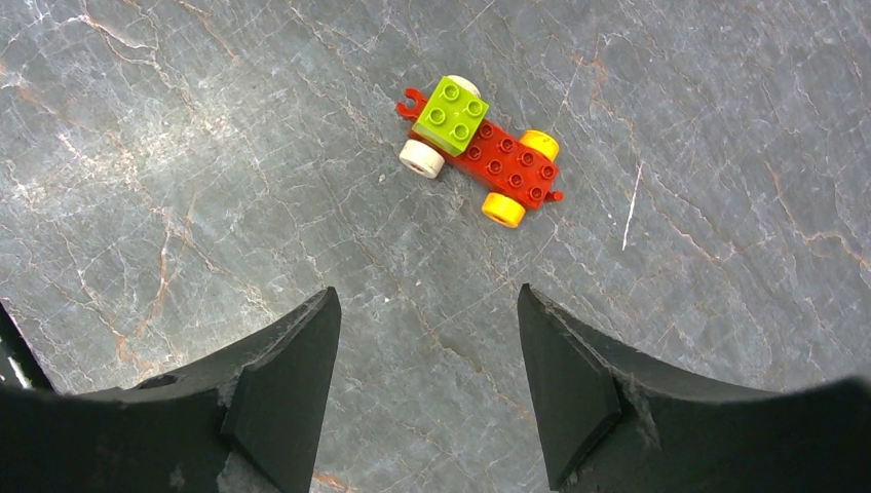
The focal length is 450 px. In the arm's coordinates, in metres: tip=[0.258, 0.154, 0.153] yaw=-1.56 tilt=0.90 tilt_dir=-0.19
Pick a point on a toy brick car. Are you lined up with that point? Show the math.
Toy brick car: pixel (455, 136)
Spot straight below the gripper: (379, 270)
Gap right in the picture: about 0.038 m
Gap up in the picture: about 0.078 m
Picture right, in the arm's axes = (cos(yaw), sin(yaw)) = (cos(-1.56), sin(-1.56)) = (0.011, -1.000)
Picture up, in the arm's axes = (-sin(yaw), cos(yaw)) = (1.000, 0.011)
Move = gap right * picture right + gap up * picture up = 0.038 * (0.011, -1.000) + 0.078 * (1.000, 0.011) = (0.078, -0.037) m
Target = tip + move = (0.258, 0.154) + (0.078, -0.037) = (0.336, 0.117) m
Length of the move = sqrt(0.078^2 + (-0.037)^2) = 0.086 m
Lined up (within 0.02 m)? 0.086 >= 0.02, so no
